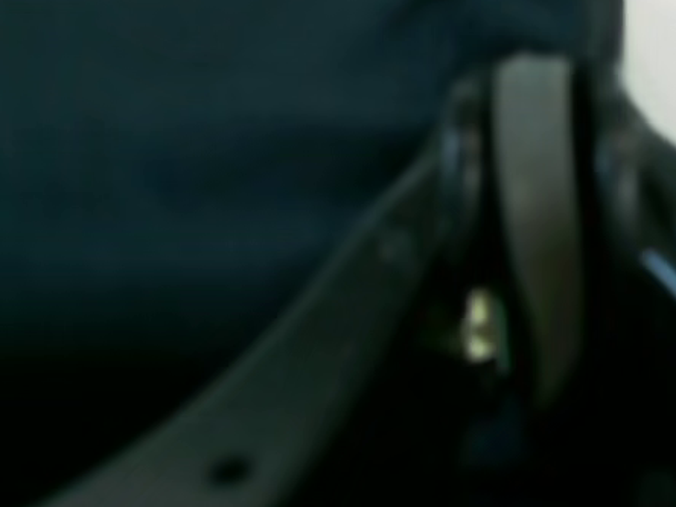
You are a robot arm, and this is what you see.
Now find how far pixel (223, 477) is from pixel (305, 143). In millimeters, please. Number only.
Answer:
122
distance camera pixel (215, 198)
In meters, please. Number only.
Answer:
0.183
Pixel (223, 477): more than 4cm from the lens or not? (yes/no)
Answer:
Yes
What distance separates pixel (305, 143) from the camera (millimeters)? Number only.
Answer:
179
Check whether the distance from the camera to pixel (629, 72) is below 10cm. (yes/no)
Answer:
No
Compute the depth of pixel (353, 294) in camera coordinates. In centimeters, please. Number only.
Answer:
8.2
